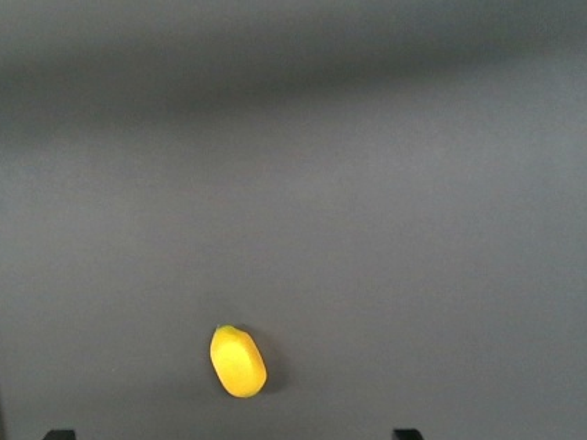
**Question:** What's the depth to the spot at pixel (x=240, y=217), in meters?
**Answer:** Maybe 0.588 m.

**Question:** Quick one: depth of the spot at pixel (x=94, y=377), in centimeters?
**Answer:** I'd estimate 60.6 cm.

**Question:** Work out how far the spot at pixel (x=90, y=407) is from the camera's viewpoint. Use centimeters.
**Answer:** That's 60.8 cm.

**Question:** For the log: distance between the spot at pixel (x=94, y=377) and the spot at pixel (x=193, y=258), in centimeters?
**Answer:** About 18.1 cm.

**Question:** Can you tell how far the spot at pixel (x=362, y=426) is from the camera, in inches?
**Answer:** I'd estimate 23.1 in.

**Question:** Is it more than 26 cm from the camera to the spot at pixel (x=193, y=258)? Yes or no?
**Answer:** yes

